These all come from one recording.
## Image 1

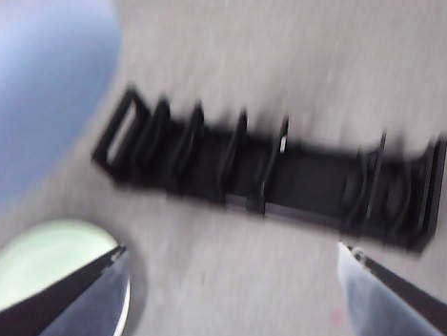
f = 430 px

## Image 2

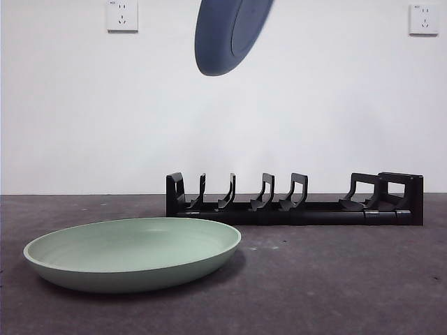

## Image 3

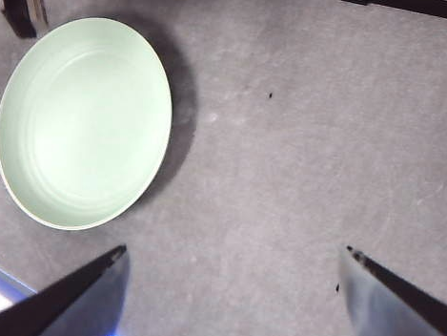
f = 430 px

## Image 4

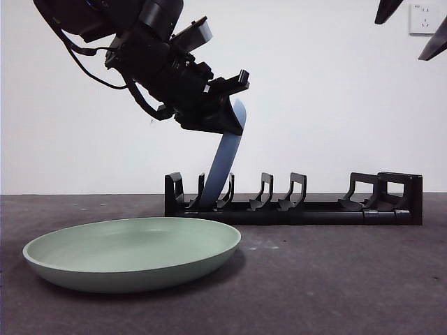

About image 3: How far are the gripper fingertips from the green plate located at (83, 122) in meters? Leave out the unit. 0.355
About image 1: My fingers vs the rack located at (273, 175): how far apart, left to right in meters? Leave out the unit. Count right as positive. +0.041
